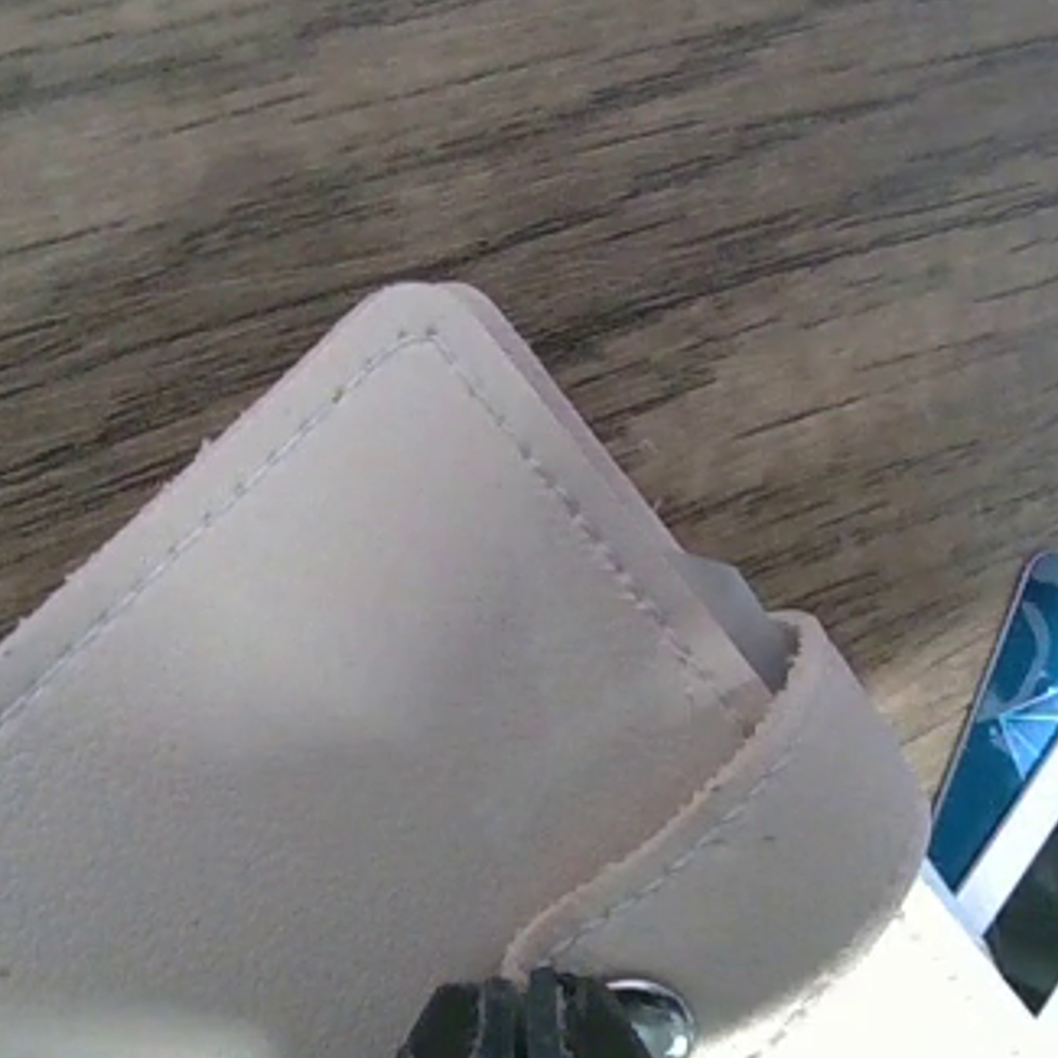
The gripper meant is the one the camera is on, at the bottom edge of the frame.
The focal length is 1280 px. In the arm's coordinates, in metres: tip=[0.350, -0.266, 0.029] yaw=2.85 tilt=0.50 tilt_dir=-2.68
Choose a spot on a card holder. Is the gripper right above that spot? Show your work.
Card holder: pixel (389, 717)
Spot straight below the gripper: (442, 963)
Offset right in the image ≈ -0.010 m
Offset up in the image ≈ 0.025 m
Image right, in the arm's axes = (cos(yaw), sin(yaw)) = (cos(2.85), sin(2.85)) = (-0.958, 0.287)
Image up, in the arm's axes = (-sin(yaw), cos(yaw)) = (-0.287, -0.958)
Move = offset right × image right + offset up × image up = -0.010 × (-0.958, 0.287) + 0.025 × (-0.287, -0.958) = (0.002, -0.027) m
New position = tip + move = (0.350, -0.266) + (0.002, -0.027) = (0.352, -0.293) m
Distance to move = √(0.002² + (-0.027)²) = 0.027 m
Lined up (within 0.02 m)? 0.027 ≥ 0.02, so no
